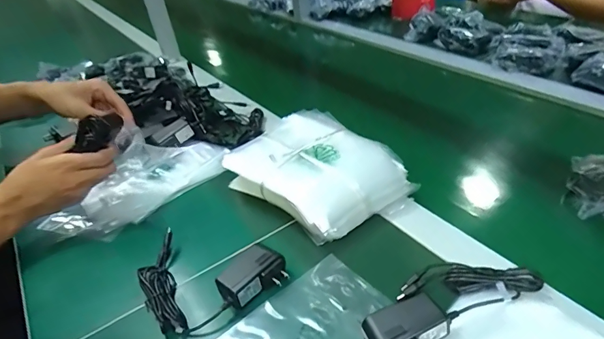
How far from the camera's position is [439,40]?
981 millimetres

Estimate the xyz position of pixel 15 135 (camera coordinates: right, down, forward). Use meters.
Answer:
(-0.541, -0.063, 0.795)

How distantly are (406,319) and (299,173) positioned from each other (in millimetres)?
236

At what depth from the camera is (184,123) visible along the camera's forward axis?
0.719 meters

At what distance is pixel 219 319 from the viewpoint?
0.429m

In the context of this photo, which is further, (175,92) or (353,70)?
(353,70)

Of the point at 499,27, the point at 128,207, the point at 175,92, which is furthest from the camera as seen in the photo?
the point at 499,27

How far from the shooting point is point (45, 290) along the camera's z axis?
1.763 ft

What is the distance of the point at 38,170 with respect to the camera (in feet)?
1.769

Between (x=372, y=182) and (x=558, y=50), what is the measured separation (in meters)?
0.604

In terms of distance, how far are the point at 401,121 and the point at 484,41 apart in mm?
807

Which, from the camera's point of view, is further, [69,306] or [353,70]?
[353,70]

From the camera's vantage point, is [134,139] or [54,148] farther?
[134,139]

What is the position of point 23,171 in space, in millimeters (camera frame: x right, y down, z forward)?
(-357, 2, 538)

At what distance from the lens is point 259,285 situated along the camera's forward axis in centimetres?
44.4

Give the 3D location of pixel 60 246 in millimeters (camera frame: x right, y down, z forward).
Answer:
(-326, 105, 564)

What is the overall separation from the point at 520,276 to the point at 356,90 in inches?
48.39

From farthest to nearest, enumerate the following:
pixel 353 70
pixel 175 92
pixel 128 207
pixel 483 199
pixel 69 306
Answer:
1. pixel 483 199
2. pixel 353 70
3. pixel 175 92
4. pixel 128 207
5. pixel 69 306

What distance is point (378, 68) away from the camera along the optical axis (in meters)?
1.528

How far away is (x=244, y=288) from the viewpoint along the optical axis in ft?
1.410

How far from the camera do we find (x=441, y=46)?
3.272 ft

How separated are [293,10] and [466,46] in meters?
0.623

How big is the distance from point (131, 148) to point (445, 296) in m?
0.501
